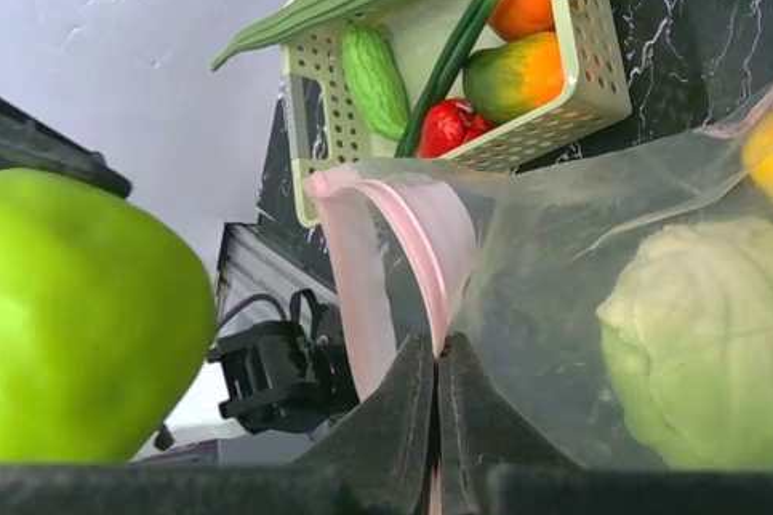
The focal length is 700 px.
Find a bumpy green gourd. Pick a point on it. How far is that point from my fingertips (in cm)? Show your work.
Where the fingertips would meet: at (437, 344), depth ≈ 14.9 cm
Bumpy green gourd: at (376, 88), depth ≈ 59.3 cm
Ahead = object depth - fingertip depth = 59.3 - 14.9 = 44.4 cm
Right of the fingertips ≈ -5.7 cm
Down from the fingertips ≈ -16.1 cm
Distance = √(ahead² + right² + down²) = √(44.4² + (-5.7)² + (-16.1)²) = 47.6 cm
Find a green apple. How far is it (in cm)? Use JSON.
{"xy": [18, 328], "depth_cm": 13.3}
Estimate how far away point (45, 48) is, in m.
0.664
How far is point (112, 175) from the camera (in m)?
0.175
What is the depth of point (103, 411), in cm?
14.3
